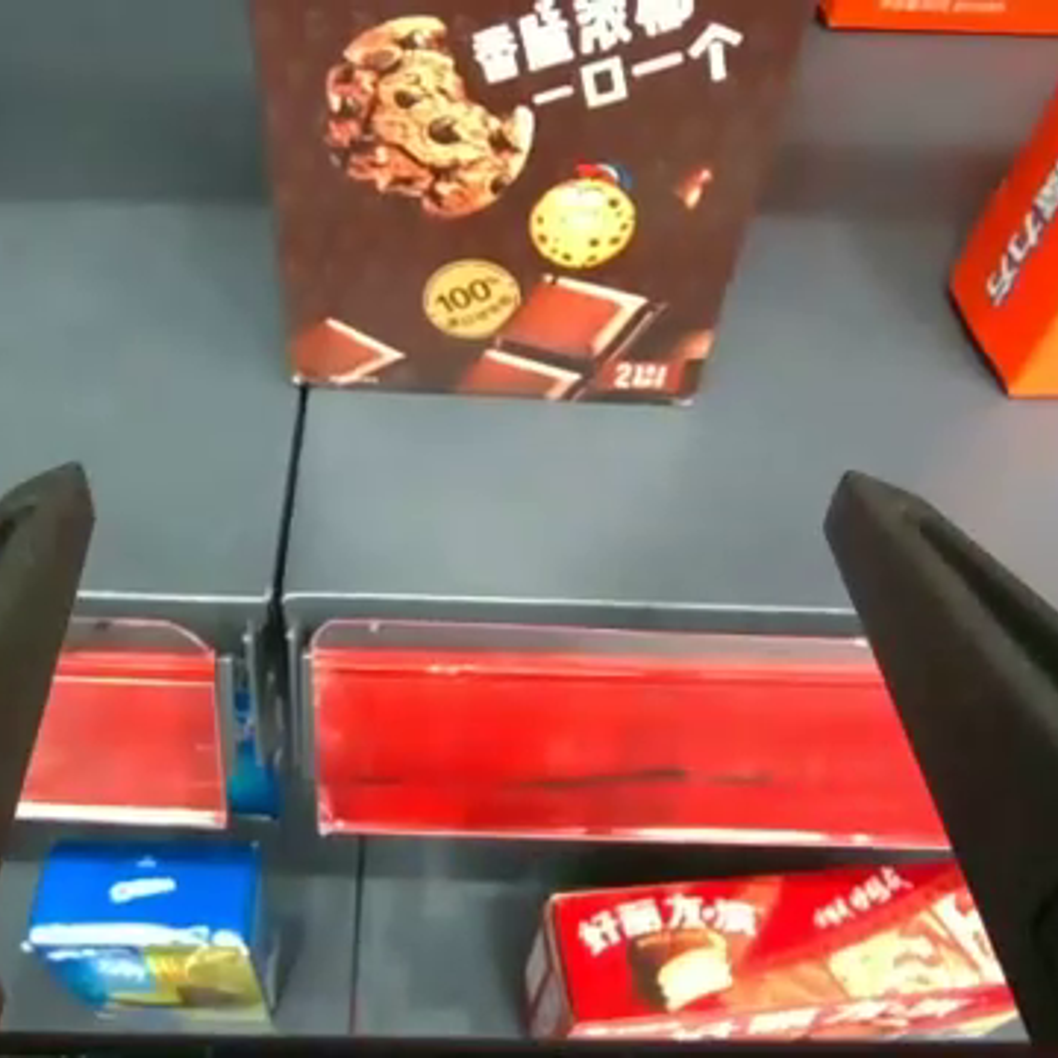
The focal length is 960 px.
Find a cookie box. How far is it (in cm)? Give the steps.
Location: (524, 142)
Opposite edges: (277, 201), (753, 201)
Span in the image = 753 - 277 = 476 px
Actual span ≈ 9.2 cm
Depth = focal length · actual span / span in the image = 960 · 9.2 / 476 = 18.6 cm
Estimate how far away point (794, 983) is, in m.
0.441
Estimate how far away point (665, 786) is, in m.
0.192
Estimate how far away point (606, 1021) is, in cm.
42.5
